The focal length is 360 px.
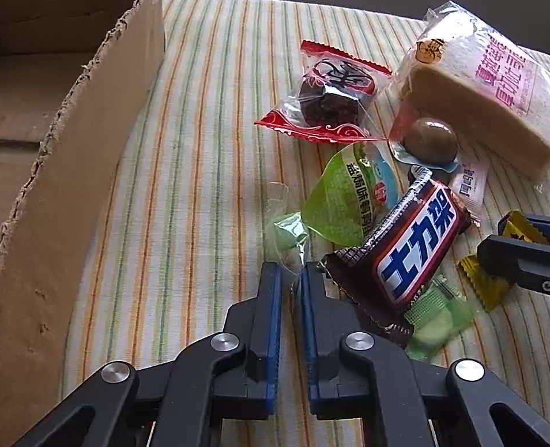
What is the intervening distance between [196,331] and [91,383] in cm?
5.2

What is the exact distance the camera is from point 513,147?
0.543 ft

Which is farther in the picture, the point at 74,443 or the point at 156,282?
the point at 156,282

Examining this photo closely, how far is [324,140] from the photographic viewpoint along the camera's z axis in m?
0.139

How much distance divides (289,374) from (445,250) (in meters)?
0.074

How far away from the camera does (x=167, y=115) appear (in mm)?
165

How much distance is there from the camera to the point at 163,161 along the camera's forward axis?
0.152 m

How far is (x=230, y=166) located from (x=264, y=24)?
124 millimetres

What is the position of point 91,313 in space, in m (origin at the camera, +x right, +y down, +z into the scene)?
(-0.067, 0.034, 0.115)

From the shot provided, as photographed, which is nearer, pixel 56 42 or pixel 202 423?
pixel 202 423

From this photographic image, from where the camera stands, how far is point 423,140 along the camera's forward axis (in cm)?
16.1

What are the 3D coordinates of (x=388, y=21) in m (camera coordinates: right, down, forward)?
(0.091, -0.159, 0.239)

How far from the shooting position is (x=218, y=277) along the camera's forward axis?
0.425 feet

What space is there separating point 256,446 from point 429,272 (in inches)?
3.37

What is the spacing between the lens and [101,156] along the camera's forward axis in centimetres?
11.7

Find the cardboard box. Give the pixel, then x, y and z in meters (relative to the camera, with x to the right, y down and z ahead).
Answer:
(67, 173), at (-0.060, -0.013, 0.089)

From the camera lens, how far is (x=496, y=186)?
0.168 m

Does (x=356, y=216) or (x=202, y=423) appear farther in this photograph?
(x=356, y=216)
